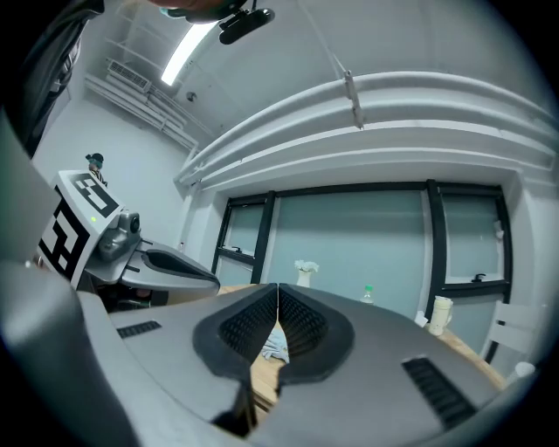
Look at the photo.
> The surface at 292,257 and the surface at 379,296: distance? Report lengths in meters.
The distance is about 0.88 m.
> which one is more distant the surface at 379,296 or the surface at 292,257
The surface at 292,257 is further.
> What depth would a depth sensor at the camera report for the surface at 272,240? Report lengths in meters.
It's roughly 1.53 m from the lens.
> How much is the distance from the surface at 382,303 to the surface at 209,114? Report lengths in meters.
I get 3.68 m.
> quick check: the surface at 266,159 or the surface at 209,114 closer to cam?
Looks like the surface at 266,159.
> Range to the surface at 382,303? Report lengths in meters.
Somewhere near 0.79 m.
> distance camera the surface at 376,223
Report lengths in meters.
Somewhere near 1.00 m.
